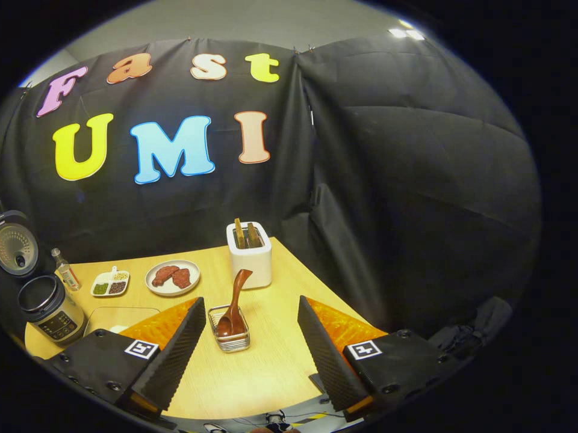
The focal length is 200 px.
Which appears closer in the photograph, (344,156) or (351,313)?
(351,313)

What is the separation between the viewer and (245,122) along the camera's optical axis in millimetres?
814

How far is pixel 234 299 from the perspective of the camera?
0.371m

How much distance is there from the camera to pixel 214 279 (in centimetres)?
58.0

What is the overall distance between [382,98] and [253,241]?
2.765ft

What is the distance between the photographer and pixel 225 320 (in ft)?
1.117

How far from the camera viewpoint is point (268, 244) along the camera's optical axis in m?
0.547

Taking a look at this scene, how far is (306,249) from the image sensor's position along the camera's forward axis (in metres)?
1.090

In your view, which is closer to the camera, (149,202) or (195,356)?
(195,356)

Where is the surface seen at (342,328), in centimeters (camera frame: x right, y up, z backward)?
(3.6, -7.5, -9.5)

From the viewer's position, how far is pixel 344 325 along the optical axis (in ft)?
0.324

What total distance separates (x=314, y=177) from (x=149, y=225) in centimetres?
88.6

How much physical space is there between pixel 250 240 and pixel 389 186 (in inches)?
23.32

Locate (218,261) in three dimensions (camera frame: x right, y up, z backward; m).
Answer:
(-0.269, -0.198, -0.690)

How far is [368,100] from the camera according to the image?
0.657 m

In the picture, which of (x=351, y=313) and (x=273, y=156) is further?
(x=273, y=156)

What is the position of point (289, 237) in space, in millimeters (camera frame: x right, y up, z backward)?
(7, -137, -1093)

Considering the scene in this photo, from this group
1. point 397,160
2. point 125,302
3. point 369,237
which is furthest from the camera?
point 369,237

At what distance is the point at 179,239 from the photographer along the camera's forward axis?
30.51 inches

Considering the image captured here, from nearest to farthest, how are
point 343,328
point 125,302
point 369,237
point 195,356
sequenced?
point 343,328 → point 195,356 → point 125,302 → point 369,237

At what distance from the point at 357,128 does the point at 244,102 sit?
55.7 centimetres

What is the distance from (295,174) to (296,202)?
17.8 centimetres

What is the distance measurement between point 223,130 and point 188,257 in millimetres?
657
